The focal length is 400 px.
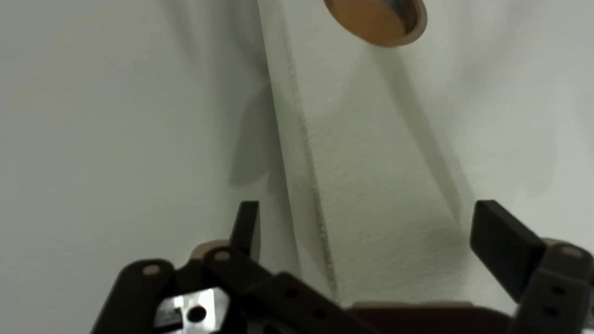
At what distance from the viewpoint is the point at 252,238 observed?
5.13 inches

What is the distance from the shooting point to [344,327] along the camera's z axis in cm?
7.8

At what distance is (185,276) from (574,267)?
4.19 inches

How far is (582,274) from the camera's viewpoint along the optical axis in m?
0.10

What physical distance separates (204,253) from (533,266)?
10.0 cm

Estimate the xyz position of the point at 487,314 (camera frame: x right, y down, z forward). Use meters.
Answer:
(0.044, 0.034, 0.093)

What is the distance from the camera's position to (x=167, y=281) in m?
0.10

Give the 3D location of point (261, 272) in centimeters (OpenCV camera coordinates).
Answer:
(-1.0, 2.8, 10.4)

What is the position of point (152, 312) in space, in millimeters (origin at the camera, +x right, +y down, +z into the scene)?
(-33, 34, 91)

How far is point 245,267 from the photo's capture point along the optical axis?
108 millimetres

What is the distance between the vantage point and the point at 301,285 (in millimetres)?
94

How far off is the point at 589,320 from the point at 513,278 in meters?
0.02

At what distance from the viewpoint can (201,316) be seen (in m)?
0.12

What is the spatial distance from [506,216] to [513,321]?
2.68 inches

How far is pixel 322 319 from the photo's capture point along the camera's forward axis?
0.270 feet

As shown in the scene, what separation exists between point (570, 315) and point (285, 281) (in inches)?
2.39

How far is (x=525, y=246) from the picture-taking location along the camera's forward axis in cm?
12.5

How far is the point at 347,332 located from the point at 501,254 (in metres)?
0.09
